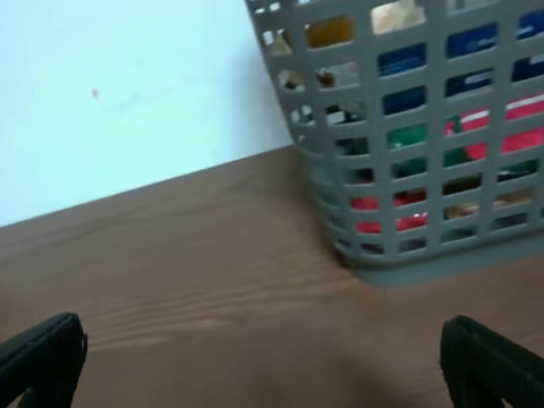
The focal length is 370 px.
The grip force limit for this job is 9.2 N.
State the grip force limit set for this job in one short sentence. The grip force limit is 9.2 N.
What's the range from the camera to the point at (49,273), in centimetres? Answer in a sentence. From where the picture was taken, the point at (49,273) is about 47.1 cm away.
So how far away from us is the pale wall at (79,91) in this picture, in centimetres? Answer in a sentence. The pale wall at (79,91) has a depth from the camera of 54.2 cm.
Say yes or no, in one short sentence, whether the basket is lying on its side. No, the basket is standing upright.
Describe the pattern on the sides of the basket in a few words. Grid of rectangular holes
When you look at this photo, can you tell me which of the two, the point at (496,241) or the point at (45,376), is positioned farther away from the camera that took it? Answer in a sentence. Of the point at (496,241) and the point at (45,376), the one farther from the camera is the point at (496,241).
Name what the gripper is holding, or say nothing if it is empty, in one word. Nothing
